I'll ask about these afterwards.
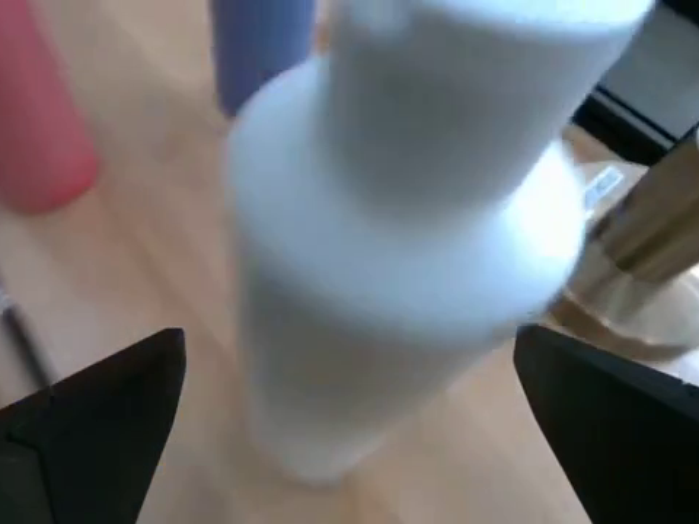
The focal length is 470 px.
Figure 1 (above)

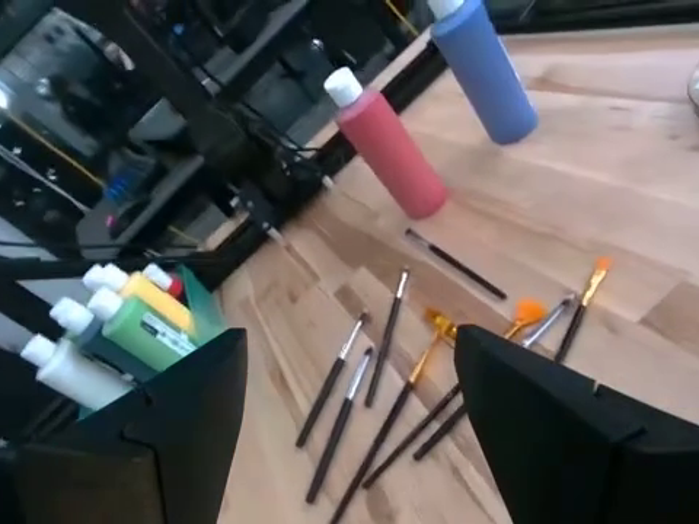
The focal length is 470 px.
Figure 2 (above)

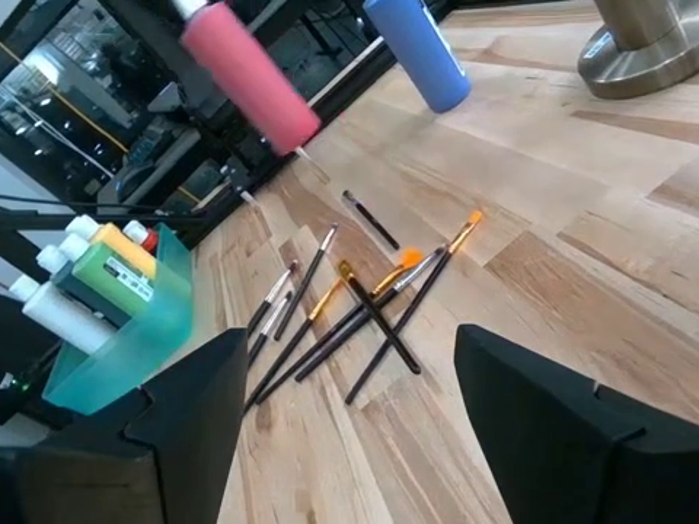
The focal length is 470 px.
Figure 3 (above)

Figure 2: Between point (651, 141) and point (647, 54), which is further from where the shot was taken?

Point (647, 54) is further.

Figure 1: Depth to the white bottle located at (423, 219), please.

Depth: 5.2 cm.

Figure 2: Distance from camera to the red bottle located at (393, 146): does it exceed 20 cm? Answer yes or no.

Yes.

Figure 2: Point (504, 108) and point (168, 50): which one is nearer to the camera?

The closer one is point (504, 108).

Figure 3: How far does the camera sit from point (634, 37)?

34.0 cm or so.

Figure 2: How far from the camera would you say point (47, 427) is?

Maybe 69.4 cm.

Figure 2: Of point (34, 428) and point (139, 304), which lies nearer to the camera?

Point (139, 304) is closer to the camera.

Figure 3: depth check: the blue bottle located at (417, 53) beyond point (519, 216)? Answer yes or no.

Yes.

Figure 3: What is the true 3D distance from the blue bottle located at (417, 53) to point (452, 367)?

Close to 32.9 cm.

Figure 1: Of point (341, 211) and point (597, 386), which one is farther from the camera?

point (597, 386)

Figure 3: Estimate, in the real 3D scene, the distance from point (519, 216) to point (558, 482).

Best guess: 28.8 cm.

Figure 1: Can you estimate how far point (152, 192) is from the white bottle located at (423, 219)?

About 19.6 cm.

